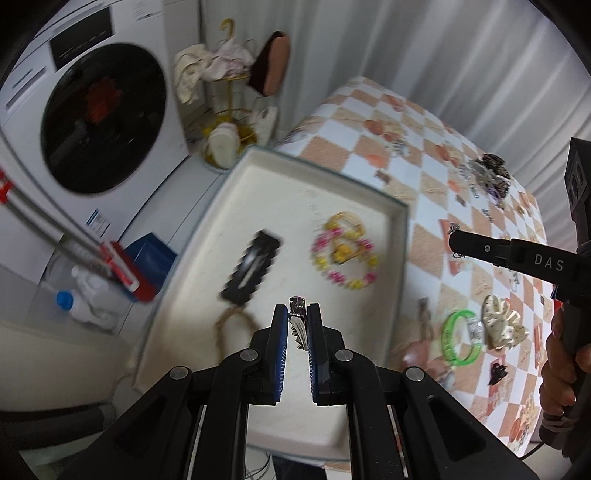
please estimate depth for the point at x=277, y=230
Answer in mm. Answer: 250 millimetres
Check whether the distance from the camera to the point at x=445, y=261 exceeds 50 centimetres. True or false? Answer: false
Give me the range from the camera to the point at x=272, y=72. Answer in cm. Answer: 59.7 centimetres
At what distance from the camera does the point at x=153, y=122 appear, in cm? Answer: 60.9 centimetres
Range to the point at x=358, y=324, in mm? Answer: 225 millimetres
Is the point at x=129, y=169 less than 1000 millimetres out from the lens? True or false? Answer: true
